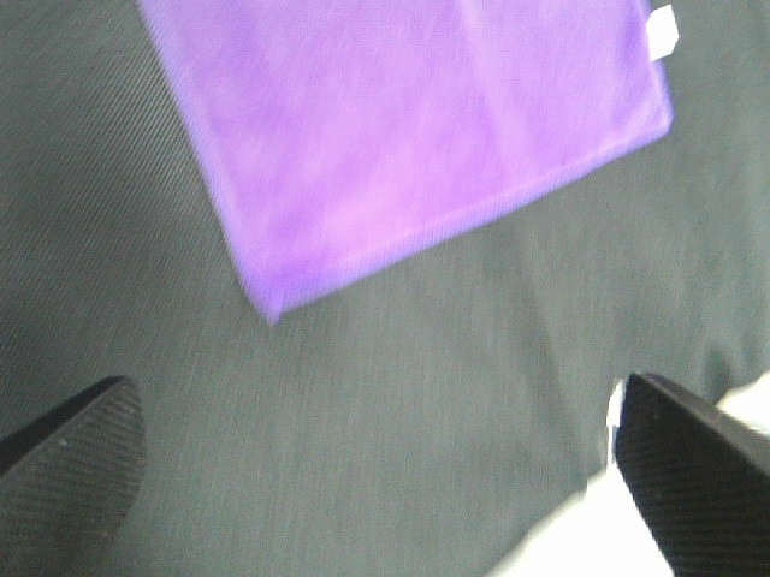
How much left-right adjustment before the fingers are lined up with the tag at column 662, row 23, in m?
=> 0.190 meters to the right
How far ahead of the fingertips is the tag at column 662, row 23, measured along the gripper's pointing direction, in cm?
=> 32.3 centimeters
